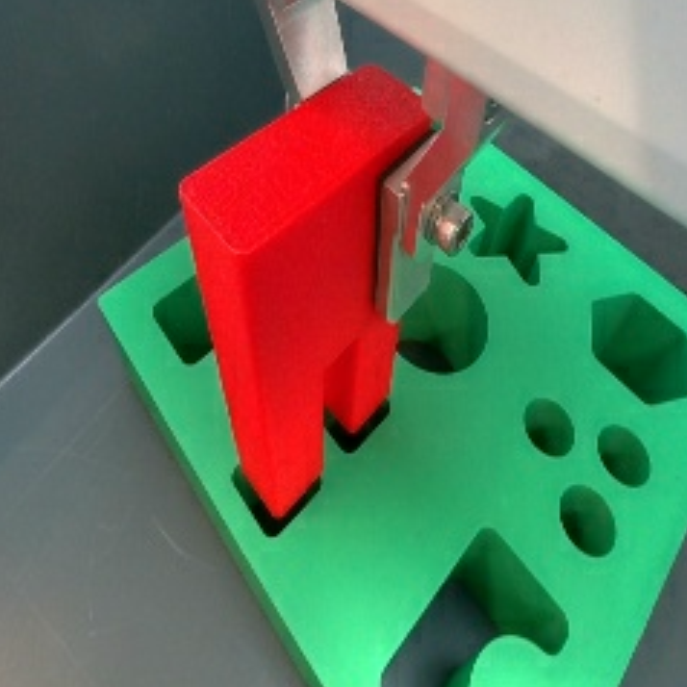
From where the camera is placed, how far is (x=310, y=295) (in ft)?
0.38

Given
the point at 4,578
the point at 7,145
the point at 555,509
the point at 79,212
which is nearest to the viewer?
the point at 555,509

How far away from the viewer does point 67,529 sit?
208mm

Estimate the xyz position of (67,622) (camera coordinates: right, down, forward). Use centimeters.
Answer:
(-11.8, 9.0, 19.1)

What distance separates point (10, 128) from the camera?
0.22 metres

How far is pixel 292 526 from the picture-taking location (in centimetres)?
16.6

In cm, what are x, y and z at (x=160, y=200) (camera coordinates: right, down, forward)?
(-12.2, -7.1, 29.7)

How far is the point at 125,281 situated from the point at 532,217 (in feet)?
0.72

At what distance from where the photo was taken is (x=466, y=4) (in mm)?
73

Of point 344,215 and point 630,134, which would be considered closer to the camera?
point 630,134

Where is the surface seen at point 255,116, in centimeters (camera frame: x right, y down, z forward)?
(-6.8, -13.2, 34.8)

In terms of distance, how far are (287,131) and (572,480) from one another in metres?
0.15

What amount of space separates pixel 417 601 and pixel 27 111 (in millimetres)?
253

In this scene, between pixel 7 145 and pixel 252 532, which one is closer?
pixel 252 532

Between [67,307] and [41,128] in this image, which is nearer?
[41,128]

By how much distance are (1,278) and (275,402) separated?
192 mm

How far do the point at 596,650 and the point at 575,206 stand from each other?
23.7 centimetres

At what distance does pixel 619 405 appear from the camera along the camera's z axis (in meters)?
0.20

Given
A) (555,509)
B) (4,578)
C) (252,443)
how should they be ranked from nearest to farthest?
(252,443), (555,509), (4,578)

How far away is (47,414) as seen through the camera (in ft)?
0.77

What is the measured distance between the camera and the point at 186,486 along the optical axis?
0.22m

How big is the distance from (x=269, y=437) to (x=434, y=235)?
0.07 meters

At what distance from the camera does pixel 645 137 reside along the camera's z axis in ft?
0.21
